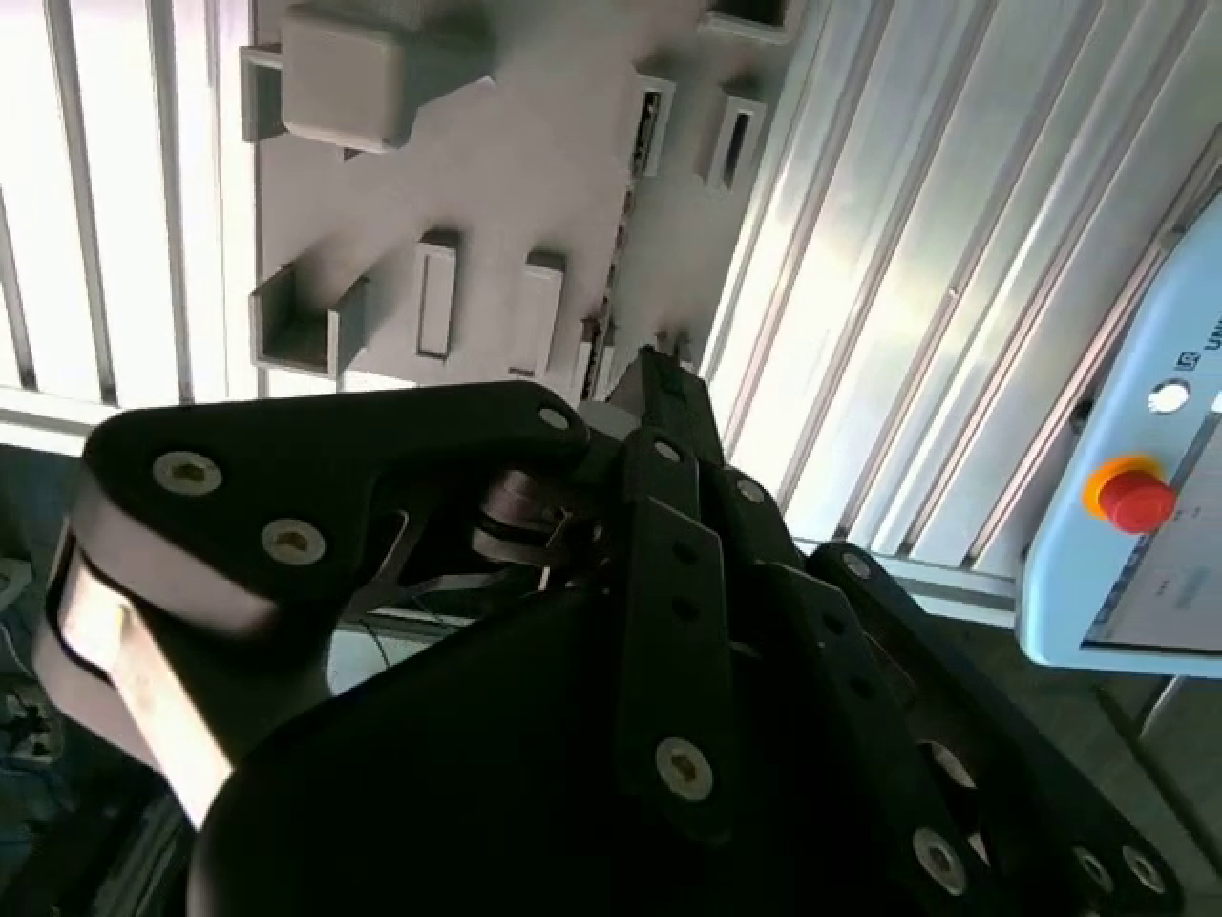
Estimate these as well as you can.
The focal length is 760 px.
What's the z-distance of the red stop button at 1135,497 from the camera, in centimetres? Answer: 34
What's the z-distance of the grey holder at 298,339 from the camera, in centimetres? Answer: 34
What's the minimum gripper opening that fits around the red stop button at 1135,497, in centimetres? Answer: 3
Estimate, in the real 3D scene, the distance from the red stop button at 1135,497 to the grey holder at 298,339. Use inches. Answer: 15
